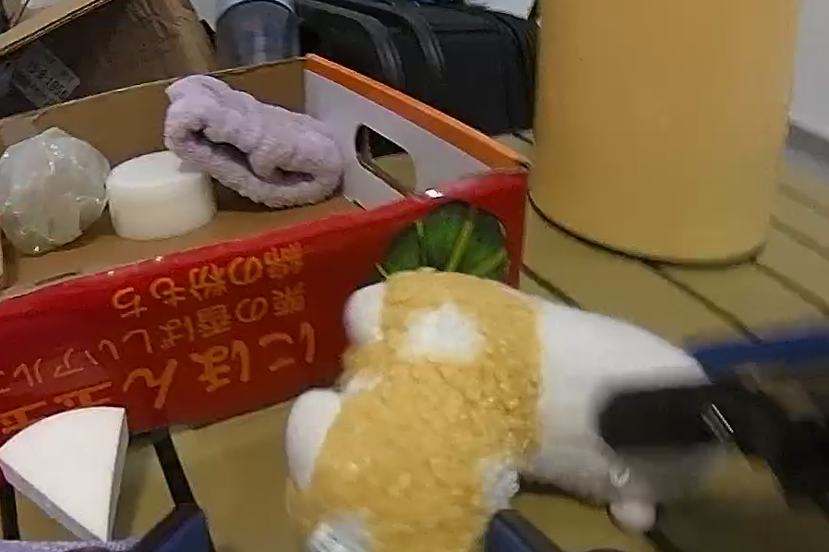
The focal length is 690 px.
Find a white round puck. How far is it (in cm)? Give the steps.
Position in the image: (158, 193)
Edges: (109, 205), (212, 186)
Apparent span = sqrt((212 - 109)^2 + (205 - 186)^2) = 105 px
Physical span ≈ 5.6 cm
Distance = focal length * physical span / apparent span = 690 * 5.6 / 105 = 36.8 cm
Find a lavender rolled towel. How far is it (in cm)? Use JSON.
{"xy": [257, 150], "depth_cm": 34.2}
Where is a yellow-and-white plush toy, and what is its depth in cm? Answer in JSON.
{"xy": [450, 417], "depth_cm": 16.2}
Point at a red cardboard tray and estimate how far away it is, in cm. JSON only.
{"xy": [81, 362], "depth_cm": 19.9}
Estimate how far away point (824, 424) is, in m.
0.10
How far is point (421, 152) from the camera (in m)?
0.29
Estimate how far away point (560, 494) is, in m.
0.20
